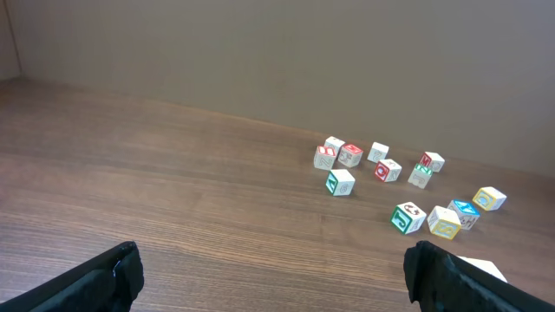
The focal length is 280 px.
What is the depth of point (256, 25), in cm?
53.5
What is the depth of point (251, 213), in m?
0.354
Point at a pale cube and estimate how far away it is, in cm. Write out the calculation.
Location: (490, 198)
Opposite edges: (482, 208), (495, 189)
Size in the image = √((495 − 482)² + (208 − 189)²) = 23 px
Real size ≈ 3.9 cm
Depth = focal length × real size / size in the image = 280 × 3.9 / 23 = 47.5 cm
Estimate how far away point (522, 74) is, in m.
0.560
